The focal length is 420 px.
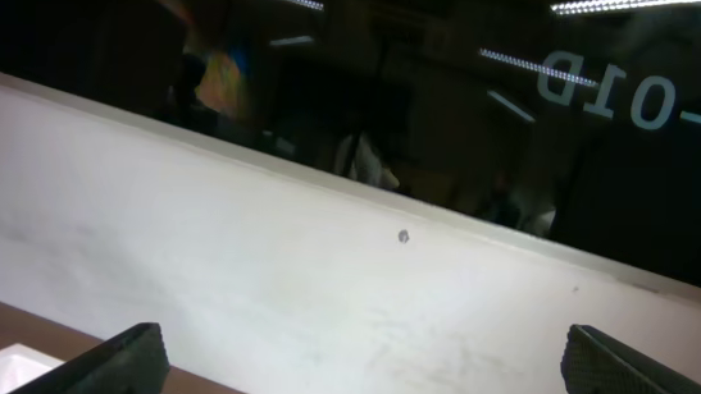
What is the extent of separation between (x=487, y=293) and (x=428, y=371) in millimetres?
157

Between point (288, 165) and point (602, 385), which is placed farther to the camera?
point (288, 165)

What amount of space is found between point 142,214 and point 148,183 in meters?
0.054

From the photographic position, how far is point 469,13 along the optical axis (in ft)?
2.226

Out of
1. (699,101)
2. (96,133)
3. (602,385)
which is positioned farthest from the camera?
(96,133)

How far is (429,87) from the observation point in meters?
0.686

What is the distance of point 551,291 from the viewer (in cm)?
63.7

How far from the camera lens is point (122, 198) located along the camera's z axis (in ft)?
2.389

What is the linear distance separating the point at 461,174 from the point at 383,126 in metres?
0.152

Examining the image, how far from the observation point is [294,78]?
0.709 metres

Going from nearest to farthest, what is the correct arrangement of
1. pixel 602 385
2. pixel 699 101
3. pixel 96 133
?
pixel 602 385 < pixel 699 101 < pixel 96 133

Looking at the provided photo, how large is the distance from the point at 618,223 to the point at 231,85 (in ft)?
2.243

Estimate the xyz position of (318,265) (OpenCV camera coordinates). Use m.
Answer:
(-0.052, 0.112, 0.686)

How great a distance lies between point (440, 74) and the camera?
68.4 cm

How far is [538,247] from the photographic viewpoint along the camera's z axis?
645 mm

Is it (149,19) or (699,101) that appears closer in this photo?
(699,101)

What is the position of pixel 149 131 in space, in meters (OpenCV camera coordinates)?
(-0.348, -0.114, 0.724)

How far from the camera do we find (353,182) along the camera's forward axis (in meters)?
0.689

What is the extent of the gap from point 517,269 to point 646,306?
0.656ft

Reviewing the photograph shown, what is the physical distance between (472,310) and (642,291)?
0.260 m

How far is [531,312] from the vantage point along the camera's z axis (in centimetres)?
64.1

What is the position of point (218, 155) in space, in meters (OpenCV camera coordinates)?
(-0.222, -0.070, 0.707)

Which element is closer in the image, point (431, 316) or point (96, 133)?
point (431, 316)
